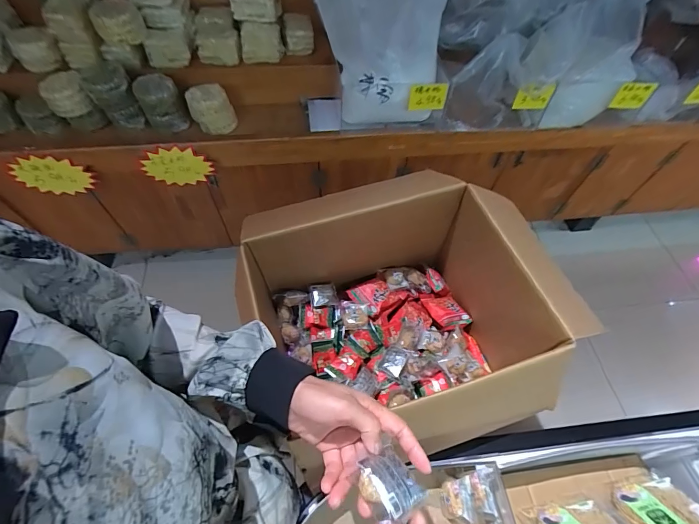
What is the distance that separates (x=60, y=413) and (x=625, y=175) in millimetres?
1795

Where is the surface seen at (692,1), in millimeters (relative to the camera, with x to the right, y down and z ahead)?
(975, -742, 1015)

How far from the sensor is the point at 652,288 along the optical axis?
66.09 inches

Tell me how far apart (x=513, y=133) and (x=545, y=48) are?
0.763ft

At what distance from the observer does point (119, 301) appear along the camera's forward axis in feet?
0.930

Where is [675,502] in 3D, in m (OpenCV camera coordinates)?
(0.445, 0.329, 0.487)

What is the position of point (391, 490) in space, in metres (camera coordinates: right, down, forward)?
(0.034, 0.182, 0.285)

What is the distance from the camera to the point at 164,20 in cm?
104.3

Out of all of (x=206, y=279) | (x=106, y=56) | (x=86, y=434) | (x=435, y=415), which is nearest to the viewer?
(x=86, y=434)

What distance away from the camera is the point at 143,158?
3.391ft

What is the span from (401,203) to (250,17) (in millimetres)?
859

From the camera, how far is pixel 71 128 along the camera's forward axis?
1085 millimetres

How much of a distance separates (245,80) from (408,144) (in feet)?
1.812

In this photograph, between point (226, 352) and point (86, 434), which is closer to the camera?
point (86, 434)

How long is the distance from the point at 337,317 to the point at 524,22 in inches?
40.56

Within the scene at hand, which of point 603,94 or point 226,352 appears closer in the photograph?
point 226,352

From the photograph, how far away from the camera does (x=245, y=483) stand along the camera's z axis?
15.53 inches

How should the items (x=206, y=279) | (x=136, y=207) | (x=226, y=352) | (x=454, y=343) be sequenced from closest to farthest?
1. (x=226, y=352)
2. (x=454, y=343)
3. (x=136, y=207)
4. (x=206, y=279)

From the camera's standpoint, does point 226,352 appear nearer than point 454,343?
Yes

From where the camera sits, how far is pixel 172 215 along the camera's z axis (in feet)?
4.044

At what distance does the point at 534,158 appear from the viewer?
1.244m

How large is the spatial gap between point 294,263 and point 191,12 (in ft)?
3.041

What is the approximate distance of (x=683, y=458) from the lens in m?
0.529
